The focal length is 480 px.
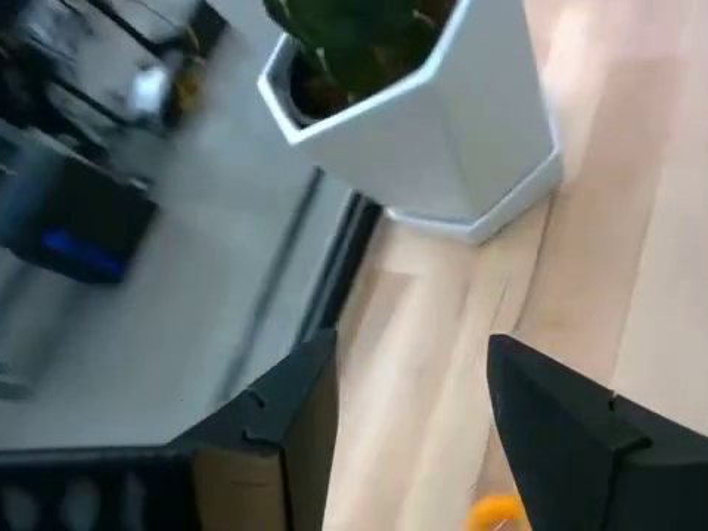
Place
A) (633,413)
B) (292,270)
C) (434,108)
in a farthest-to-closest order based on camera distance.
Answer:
(292,270)
(434,108)
(633,413)

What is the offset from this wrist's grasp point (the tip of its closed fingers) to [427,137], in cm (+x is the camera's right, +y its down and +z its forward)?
(1.8, -7.9, 11.0)

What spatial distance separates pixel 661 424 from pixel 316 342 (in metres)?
0.062

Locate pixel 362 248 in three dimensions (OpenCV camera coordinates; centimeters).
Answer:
(0.7, -1.4, 39.1)

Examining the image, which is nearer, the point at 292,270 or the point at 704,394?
the point at 704,394

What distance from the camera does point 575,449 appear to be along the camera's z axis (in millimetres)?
68

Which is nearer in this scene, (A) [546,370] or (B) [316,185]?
(A) [546,370]

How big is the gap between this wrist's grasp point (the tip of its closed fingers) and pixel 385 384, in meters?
0.212

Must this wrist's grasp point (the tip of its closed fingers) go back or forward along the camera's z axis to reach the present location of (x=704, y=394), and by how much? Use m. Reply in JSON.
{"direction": "forward", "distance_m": 0.097}

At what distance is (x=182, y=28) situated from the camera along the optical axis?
2720 millimetres

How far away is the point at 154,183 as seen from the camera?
8.429 ft

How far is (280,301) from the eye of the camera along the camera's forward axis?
1.631 meters

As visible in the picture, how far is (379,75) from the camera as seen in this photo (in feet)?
0.775

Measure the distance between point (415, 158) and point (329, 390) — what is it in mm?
174

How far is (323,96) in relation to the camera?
0.269m

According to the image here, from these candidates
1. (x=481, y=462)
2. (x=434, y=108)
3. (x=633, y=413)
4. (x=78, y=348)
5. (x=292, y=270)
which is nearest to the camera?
(x=633, y=413)

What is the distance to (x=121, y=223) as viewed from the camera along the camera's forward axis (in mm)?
2184

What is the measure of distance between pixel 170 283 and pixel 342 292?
1.871 m

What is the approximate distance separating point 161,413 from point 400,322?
166.8cm

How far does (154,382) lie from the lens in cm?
185.1

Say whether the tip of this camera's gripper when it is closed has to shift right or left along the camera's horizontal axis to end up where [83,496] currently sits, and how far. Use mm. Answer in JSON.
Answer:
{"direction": "left", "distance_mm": 36}

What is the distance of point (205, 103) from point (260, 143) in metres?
0.724

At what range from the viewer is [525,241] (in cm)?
30.2

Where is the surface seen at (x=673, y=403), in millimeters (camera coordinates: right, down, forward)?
(148, 64, 211)

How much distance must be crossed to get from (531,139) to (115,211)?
222.3cm

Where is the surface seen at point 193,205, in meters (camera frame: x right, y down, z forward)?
(-0.741, -0.278, 2.256)

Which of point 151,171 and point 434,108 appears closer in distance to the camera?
point 434,108
